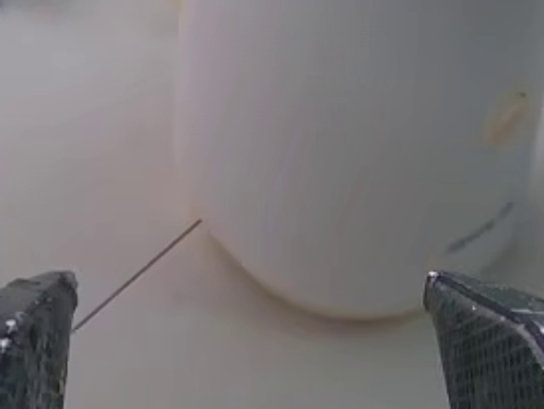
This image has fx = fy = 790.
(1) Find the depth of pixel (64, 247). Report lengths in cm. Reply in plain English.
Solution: The distance from the camera to pixel (64, 247) is 32.4 cm.
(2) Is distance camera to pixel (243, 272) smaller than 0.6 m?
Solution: Yes
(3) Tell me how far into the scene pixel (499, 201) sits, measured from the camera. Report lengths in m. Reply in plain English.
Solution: The camera is separated from pixel (499, 201) by 0.278 m.
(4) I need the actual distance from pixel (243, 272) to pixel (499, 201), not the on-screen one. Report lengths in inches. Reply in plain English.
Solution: The direct distance between pixel (243, 272) and pixel (499, 201) works out to 3.9 in.
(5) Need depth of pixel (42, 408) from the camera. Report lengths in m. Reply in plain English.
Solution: Pixel (42, 408) is at a depth of 0.078 m.
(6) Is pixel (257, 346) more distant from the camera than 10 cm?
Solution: Yes
